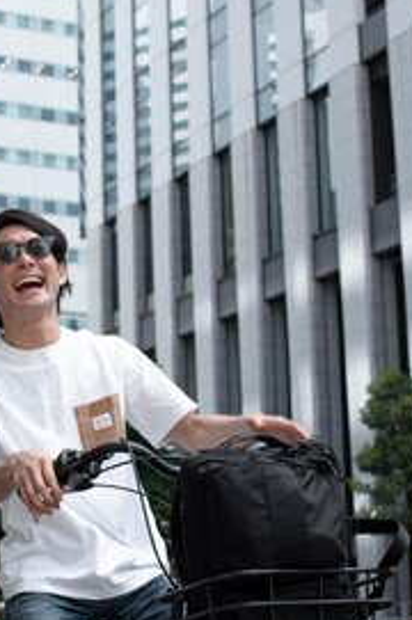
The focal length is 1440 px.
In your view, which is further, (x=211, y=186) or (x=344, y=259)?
(x=211, y=186)

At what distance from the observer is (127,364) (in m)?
4.05

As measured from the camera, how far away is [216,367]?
43.0m

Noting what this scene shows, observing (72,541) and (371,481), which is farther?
(371,481)

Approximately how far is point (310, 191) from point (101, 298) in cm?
1436

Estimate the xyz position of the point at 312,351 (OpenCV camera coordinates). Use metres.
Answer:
(2.78, 1.08, 38.05)

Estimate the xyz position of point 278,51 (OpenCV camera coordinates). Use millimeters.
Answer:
(1993, -7195, 40555)

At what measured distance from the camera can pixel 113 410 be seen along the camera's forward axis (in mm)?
3613

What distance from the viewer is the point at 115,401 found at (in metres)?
3.64

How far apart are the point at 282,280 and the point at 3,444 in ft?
120

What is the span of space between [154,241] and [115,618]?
144ft

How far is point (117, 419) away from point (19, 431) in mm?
345

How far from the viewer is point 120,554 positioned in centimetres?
371

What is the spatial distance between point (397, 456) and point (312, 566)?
27.5 meters

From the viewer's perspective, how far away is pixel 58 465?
3238mm

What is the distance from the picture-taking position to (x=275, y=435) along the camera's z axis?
3.50 meters

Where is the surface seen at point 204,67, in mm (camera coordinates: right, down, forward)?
(-46, -7438, 44535)

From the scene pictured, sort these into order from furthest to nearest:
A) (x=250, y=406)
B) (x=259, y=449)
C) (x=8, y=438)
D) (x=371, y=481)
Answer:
(x=250, y=406)
(x=371, y=481)
(x=8, y=438)
(x=259, y=449)

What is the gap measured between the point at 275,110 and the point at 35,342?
122 ft

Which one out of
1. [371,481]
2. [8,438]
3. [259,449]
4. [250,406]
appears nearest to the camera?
[259,449]

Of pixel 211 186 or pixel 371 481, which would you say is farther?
pixel 211 186

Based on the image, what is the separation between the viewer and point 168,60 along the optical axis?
47.2 meters

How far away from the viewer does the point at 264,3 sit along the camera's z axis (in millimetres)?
41822
